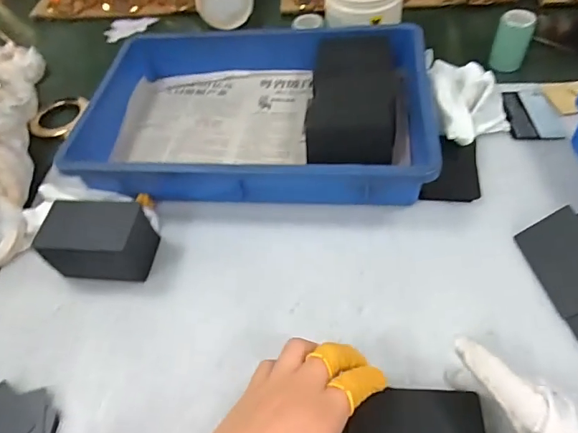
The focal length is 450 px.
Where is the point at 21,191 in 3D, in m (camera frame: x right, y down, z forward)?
(-0.281, -0.027, 0.469)

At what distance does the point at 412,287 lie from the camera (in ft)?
1.291

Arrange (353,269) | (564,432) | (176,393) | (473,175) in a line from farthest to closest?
(473,175)
(353,269)
(176,393)
(564,432)

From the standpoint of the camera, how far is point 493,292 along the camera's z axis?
378 millimetres

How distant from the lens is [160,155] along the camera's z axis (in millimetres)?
496

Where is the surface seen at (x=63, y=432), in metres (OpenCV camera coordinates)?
(-0.170, 0.163, 0.337)

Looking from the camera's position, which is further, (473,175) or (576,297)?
(473,175)

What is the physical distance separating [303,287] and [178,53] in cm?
35.7

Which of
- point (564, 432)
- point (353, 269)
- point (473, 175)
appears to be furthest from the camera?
point (473, 175)

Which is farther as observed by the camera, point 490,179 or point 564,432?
point 490,179

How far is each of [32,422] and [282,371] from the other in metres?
0.209

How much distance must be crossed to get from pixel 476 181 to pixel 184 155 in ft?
1.018

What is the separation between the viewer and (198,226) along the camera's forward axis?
1.480 feet

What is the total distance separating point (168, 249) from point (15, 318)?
143 millimetres

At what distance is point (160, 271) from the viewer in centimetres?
42.5

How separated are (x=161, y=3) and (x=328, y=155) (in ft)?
1.490

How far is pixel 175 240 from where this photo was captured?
1.455ft

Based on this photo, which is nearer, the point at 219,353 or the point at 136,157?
the point at 219,353

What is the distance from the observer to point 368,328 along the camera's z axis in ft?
1.223

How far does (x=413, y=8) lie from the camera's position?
68.7cm

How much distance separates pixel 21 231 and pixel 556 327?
49.2 cm

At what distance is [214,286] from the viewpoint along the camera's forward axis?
1.338 ft

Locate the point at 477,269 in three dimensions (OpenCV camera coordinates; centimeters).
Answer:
(16.6, 4.7, 39.3)
